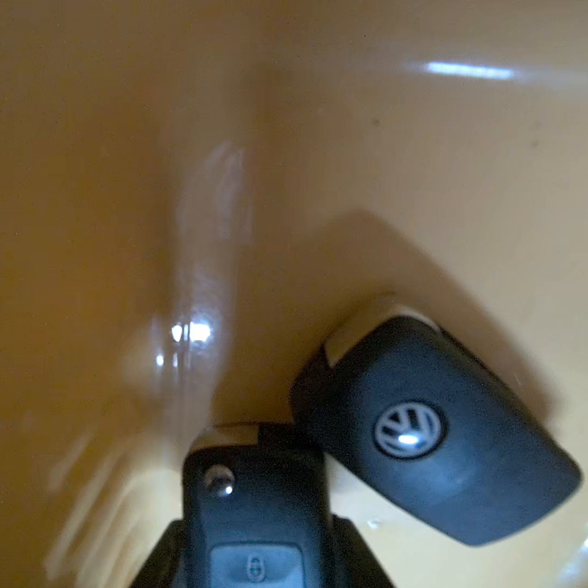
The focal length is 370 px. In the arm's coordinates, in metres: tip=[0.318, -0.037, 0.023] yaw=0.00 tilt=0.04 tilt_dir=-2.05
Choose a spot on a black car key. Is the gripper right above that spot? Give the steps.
Black car key: at (255, 563)
Going straight down, the gripper lands at: (253, 535)
Error right in the picture ≈ 0.001 m
Error up in the picture ≈ 0.011 m, ignoring height (the point only appears below the landing spot because of the viewpoint)
Picture right, in the arm's axes = (cos(yaw), sin(yaw)) = (cos(0.00), sin(0.00)) = (1.000, 0.000)
Picture up, in the arm's axes = (-sin(yaw), cos(yaw)) = (0.000, 1.000)
Move = error right × picture right + error up × picture up = 0.001 × (1.000, 0.000) + 0.011 × (0.000, 1.000) = (0.001, 0.011) m
Goal = tip + move = (0.318, -0.037) + (0.001, 0.011) = (0.319, -0.026) m
Distance to move = √(0.001² + 0.011²) = 0.011 m
Lined up (within 0.02 m)? 0.011 < 0.02, so yes
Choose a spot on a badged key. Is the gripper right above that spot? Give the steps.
Badged key: at (435, 434)
Going straight down, the gripper lands at: (253, 535)
Error right in the picture ≈ 0.039 m
Error up in the picture ≈ 0.035 m
Picture right, in the arm's axes = (cos(yaw), sin(yaw)) = (cos(0.00), sin(0.00)) = (1.000, 0.000)
Picture up, in the arm's axes = (-sin(yaw), cos(yaw)) = (0.000, 1.000)
Move = error right × picture right + error up × picture up = 0.039 × (1.000, 0.000) + 0.035 × (0.000, 1.000) = (0.039, 0.035) m
Goal = tip + move = (0.318, -0.037) + (0.039, 0.035) = (0.357, -0.002) m
Distance to move = √(0.039² + 0.035²) = 0.052 m
Lined up (within 0.02 m)? 0.052 ≥ 0.02, so no
